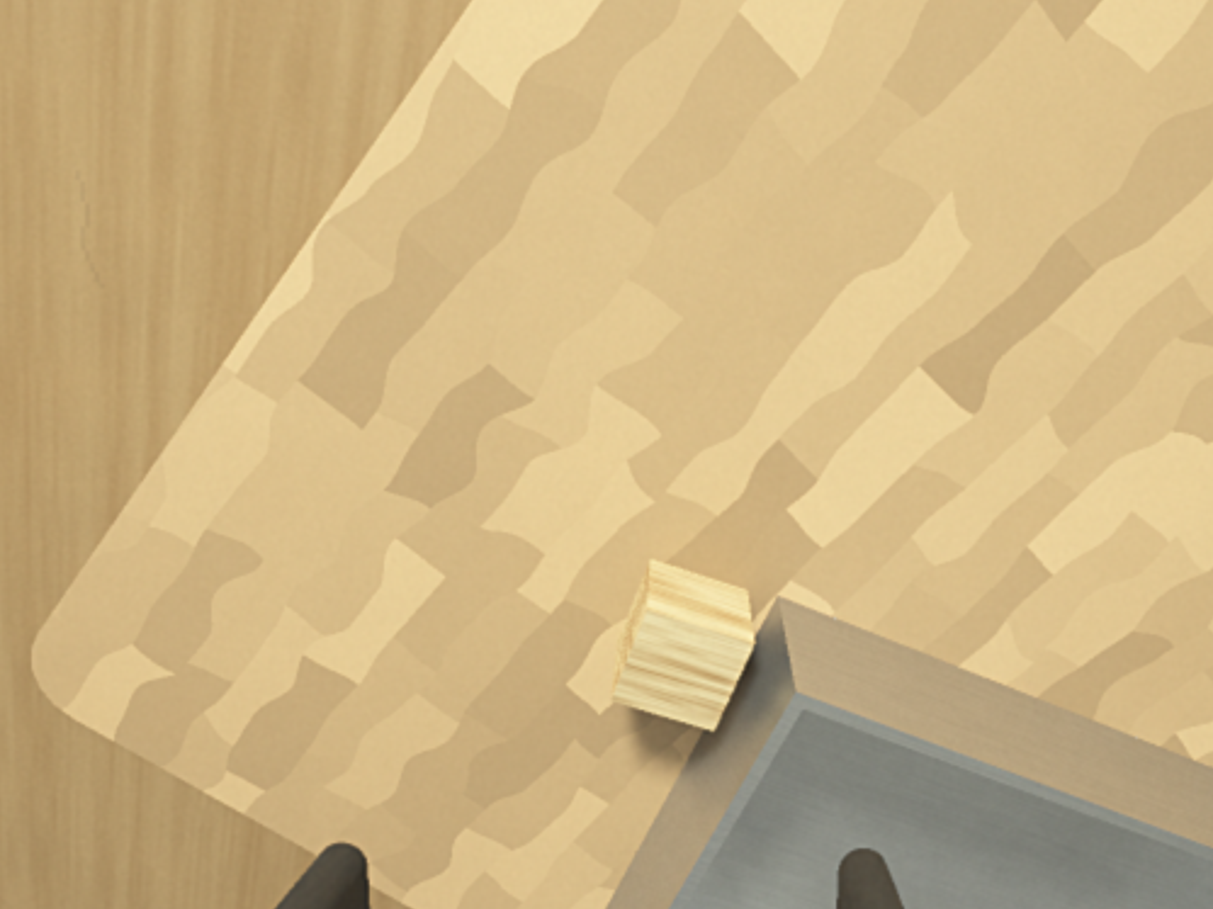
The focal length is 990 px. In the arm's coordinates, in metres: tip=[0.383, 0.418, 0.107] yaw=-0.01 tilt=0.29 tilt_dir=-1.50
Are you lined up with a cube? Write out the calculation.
Cube: pixel (681, 645)
Where the gripper would land: (632, 584)
Offset right in the picture: about 0.009 m
Offset up in the picture: about -0.002 m
Picture right, in the arm's axes = (cos(yaw), sin(yaw)) = (cos(-0.01), sin(-0.01)) = (1.000, -0.010)
Picture up, in the arm's axes = (-sin(yaw), cos(yaw)) = (0.010, 1.000)
Move = offset right * picture right + offset up * picture up = 0.009 * (1.000, -0.010) + (-0.002) * (0.010, 1.000) = (0.009, -0.002) m
Goal = tip + move = (0.383, 0.418) + (0.009, -0.002) = (0.392, 0.416) m
Distance to move = sqrt(0.009^2 + (-0.002)^2) = 0.009 m
Lined up (within 0.02 m)? 0.009 < 0.02, so yes
